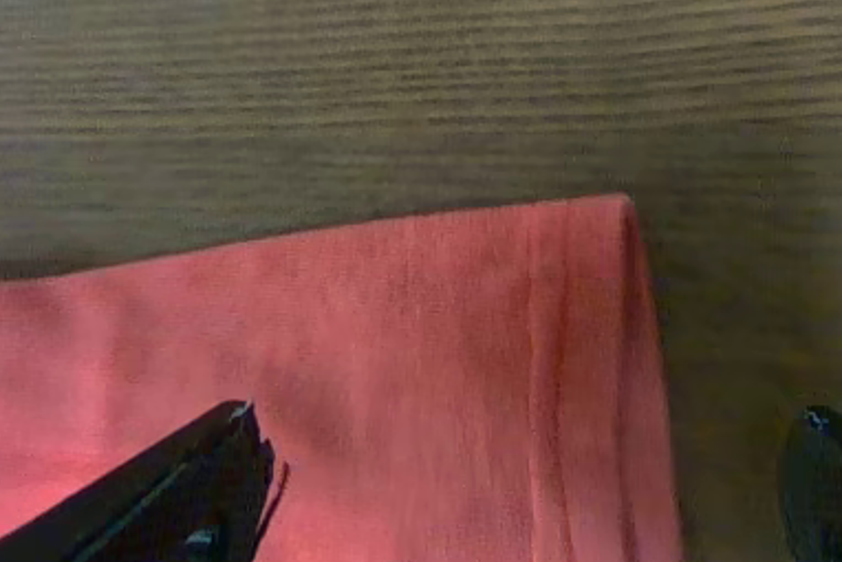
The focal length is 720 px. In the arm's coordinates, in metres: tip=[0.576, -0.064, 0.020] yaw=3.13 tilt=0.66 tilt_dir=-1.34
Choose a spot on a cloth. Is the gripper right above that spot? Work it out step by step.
Cloth: at (433, 342)
Going straight down, the gripper lands at: (549, 418)
Offset right in the image ≈ -0.021 m
Offset up in the image ≈ 0.013 m
Image right, in the arm's axes = (cos(yaw), sin(yaw)) = (cos(3.13), sin(3.13)) = (-1.000, 0.012)
Image up, in the arm's axes = (-sin(yaw), cos(yaw)) = (-0.012, -1.000)
Move = offset right × image right + offset up × image up = -0.021 × (-1.000, 0.012) + 0.013 × (-0.012, -1.000) = (0.021, -0.013) m
New position = tip + move = (0.576, -0.064) + (0.021, -0.013) = (0.597, -0.077) m
Distance to move = √(0.021² + (-0.013)²) = 0.025 m
Lined up (within 0.02 m)? 0.025 ≥ 0.02, so no
